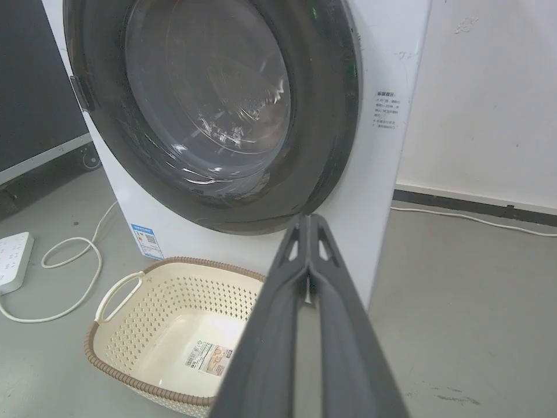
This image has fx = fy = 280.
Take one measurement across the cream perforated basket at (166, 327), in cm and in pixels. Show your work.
Physical size ~ 25.2 cm
Opposite edges: (139, 393), (196, 259)
Apparent size = sqrt((196 - 139)**2 + (393 - 259)**2) = 146 px
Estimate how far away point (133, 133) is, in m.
0.504
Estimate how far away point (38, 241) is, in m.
0.868
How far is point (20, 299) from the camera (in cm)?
68.5
